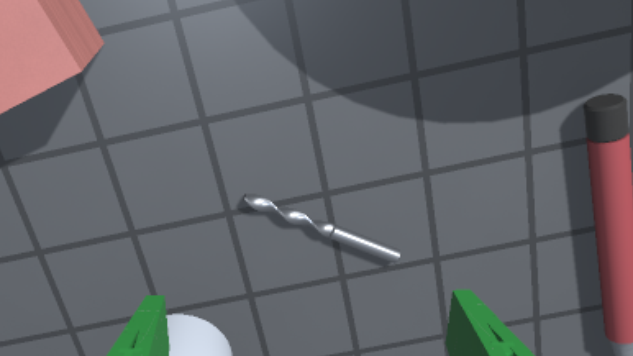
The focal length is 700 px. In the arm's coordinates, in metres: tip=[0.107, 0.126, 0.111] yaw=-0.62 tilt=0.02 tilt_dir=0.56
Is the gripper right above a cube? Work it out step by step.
Cube: pixel (5, 31)
Going straight down, the gripper lands at: (283, 134)
Gap right in the picture ≈ -0.085 m
Gap up in the picture ≈ 0.048 m
Picture right, in the arm's axes = (cos(yaw), sin(yaw)) = (cos(-0.62), sin(-0.62)) = (0.814, -0.581)
Picture up, in the arm's axes = (-sin(yaw), cos(yaw)) = (0.581, 0.814)
Move = gap right × picture right + gap up × picture up = -0.085 × (0.814, -0.581) + 0.048 × (0.581, 0.814) = (-0.041, 0.088) m
New position = tip + move = (0.107, 0.126) + (-0.041, 0.088) = (0.066, 0.214) m
Length of the move = √((-0.041)² + 0.088²) = 0.097 m
Lined up (within 0.02 m)? 0.097 ≥ 0.02, so no
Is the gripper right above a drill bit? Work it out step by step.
Drill bit: pixel (325, 228)
Going straight down, the gripper lands at: (283, 134)
Gap right in the picture ≈ 0.016 m
Gap up in the picture ≈ -0.039 m
Picture right, in the arm's axes = (cos(yaw), sin(yaw)) = (cos(-0.62), sin(-0.62)) = (0.814, -0.581)
Picture up, in the arm's axes = (-sin(yaw), cos(yaw)) = (0.581, 0.814)
Move = gap right × picture right + gap up × picture up = 0.016 × (0.814, -0.581) + (-0.039) × (0.581, 0.814) = (-0.010, -0.041) m
New position = tip + move = (0.107, 0.126) + (-0.010, -0.041) = (0.097, 0.085) m
Length of the move = √((-0.010)² + (-0.041)²) = 0.042 m
Lined up (within 0.02 m)? 0.042 ≥ 0.02, so no
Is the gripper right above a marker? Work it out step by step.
Marker: pixel (614, 225)
Going straight down, the gripper lands at: (283, 134)
Gap right in the picture ≈ 0.128 m
Gap up in the picture ≈ -0.035 m
Picture right, in the arm's axes = (cos(yaw), sin(yaw)) = (cos(-0.62), sin(-0.62)) = (0.814, -0.581)
Picture up, in the arm's axes = (-sin(yaw), cos(yaw)) = (0.581, 0.814)
Move = gap right × picture right + gap up × picture up = 0.128 × (0.814, -0.581) + (-0.035) × (0.581, 0.814) = (0.084, -0.103) m
New position = tip + move = (0.107, 0.126) + (0.084, -0.103) = (0.191, 0.023) m
Length of the move = √(0.084² + (-0.103)²) = 0.133 m
Lined up (within 0.02 m)? 0.133 ≥ 0.02, so no
